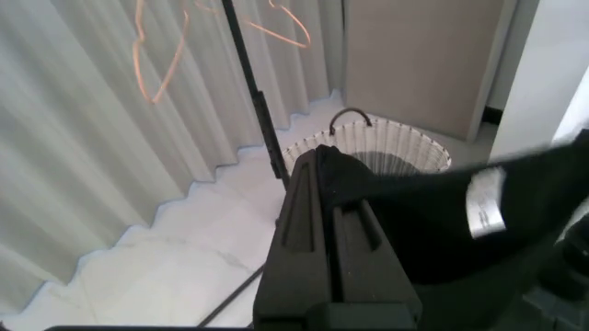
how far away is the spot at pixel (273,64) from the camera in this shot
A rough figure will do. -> 64 in
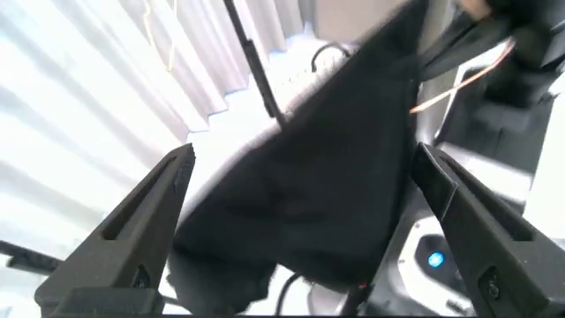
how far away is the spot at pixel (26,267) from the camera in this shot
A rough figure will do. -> 22 in
